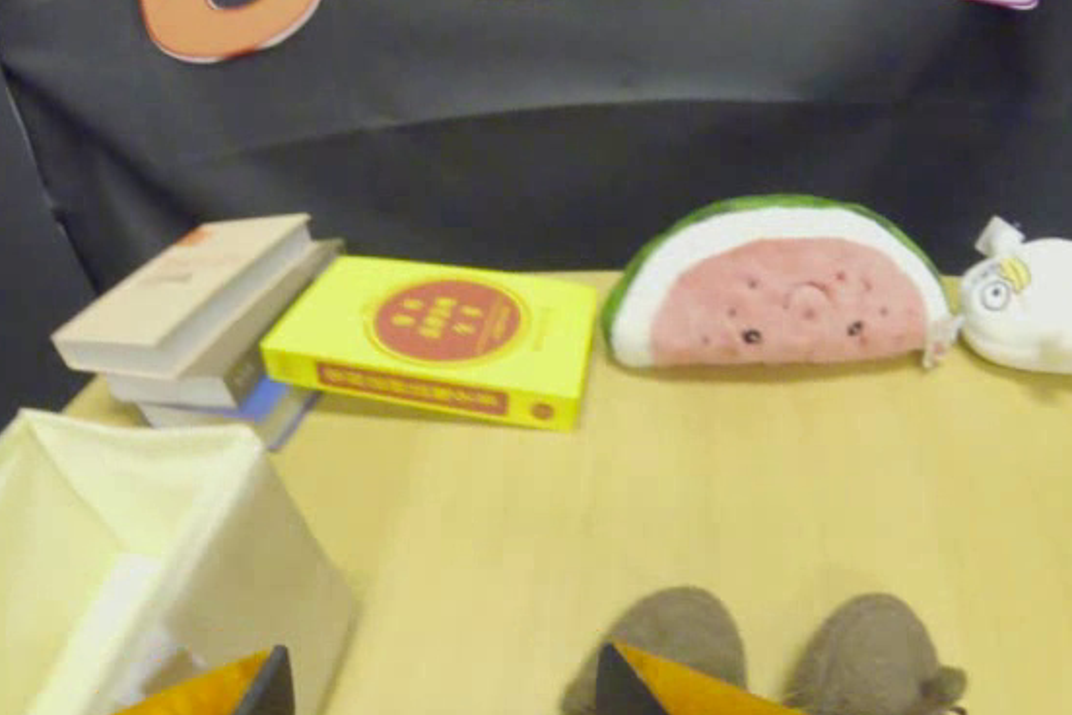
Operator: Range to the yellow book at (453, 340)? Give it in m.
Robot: Estimated at 0.517 m.
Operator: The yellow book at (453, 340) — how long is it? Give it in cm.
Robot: 26.8 cm or so.
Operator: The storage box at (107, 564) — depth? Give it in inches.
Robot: Somewhere near 14.6 in.
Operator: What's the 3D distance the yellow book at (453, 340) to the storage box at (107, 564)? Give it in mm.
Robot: My estimate is 337 mm.
